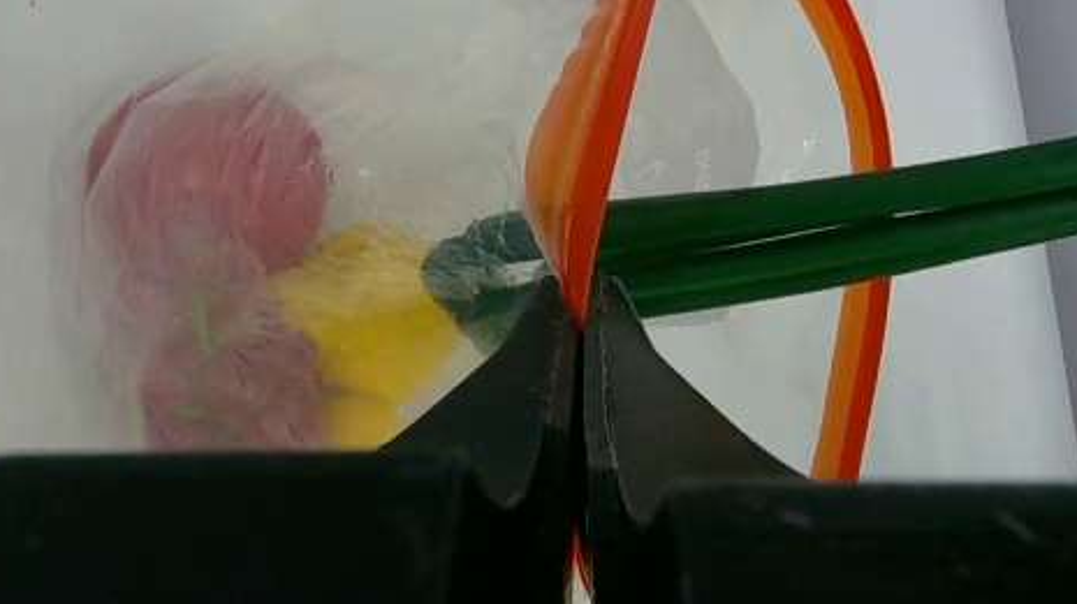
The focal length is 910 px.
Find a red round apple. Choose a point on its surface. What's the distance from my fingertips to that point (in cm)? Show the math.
Where the fingertips would meet: at (580, 301), depth ≈ 14.9 cm
Red round apple: at (221, 170), depth ≈ 32.4 cm
Forward = object depth - fingertip depth = 32.4 - 14.9 = 17.5 cm
Right of the fingertips ≈ -12.8 cm
Down from the fingertips ≈ -2.4 cm
Distance = √(forward² + right² + down²) = √(17.5² + (-12.8)² + (-2.4)²) = 21.8 cm
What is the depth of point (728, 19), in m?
0.539
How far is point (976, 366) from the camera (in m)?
0.653
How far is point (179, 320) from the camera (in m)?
0.312
